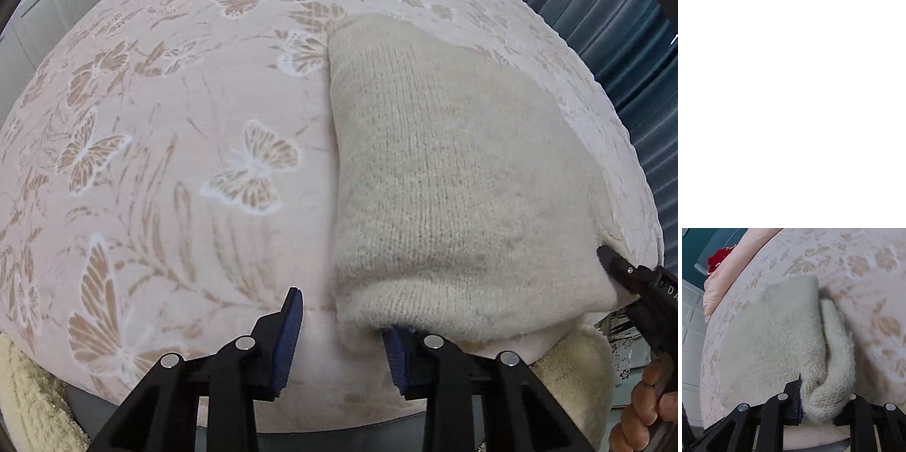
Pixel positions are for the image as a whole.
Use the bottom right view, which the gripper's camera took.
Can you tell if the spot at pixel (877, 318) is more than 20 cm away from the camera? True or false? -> false
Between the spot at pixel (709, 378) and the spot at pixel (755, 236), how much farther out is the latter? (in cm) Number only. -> 19.2
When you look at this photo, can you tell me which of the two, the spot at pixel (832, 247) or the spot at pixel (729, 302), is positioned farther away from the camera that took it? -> spot at pixel (729, 302)
